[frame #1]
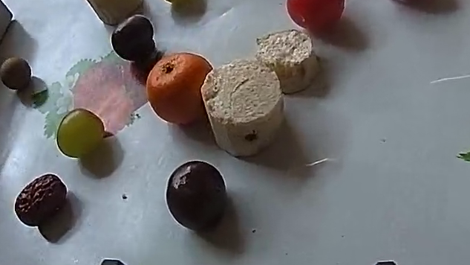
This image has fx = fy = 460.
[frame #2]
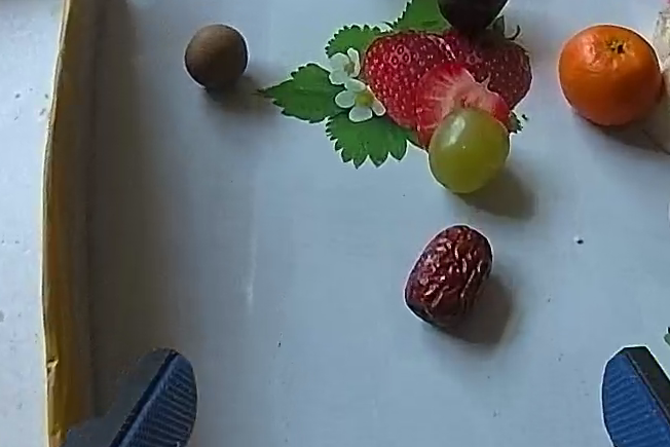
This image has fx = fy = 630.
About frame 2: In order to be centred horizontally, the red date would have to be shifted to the left.
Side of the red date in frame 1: left.
